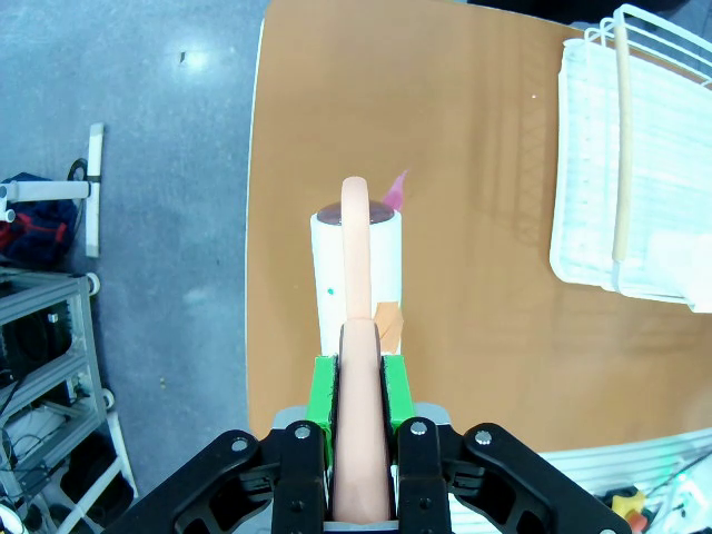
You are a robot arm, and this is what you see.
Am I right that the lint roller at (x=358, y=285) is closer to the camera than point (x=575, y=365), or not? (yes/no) yes
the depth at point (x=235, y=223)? 1.245m
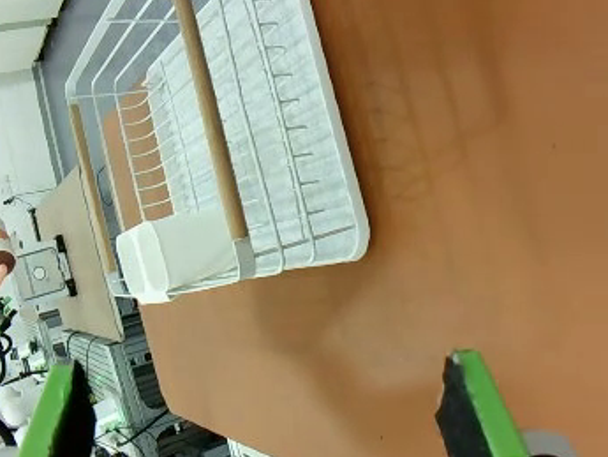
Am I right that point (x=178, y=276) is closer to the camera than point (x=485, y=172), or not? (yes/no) no
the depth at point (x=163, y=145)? 1.025m
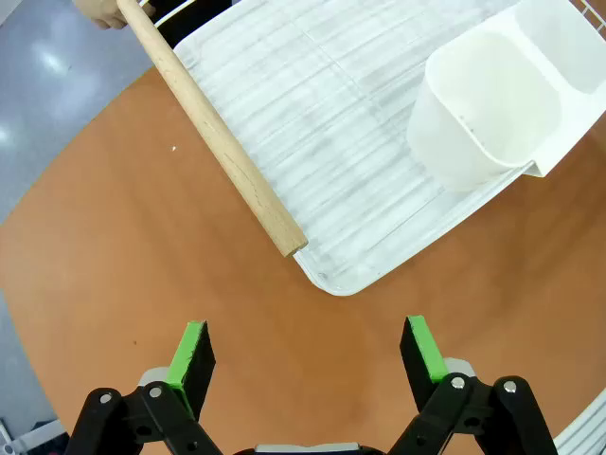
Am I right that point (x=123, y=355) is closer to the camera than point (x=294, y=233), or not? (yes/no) no
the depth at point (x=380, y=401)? 0.275m
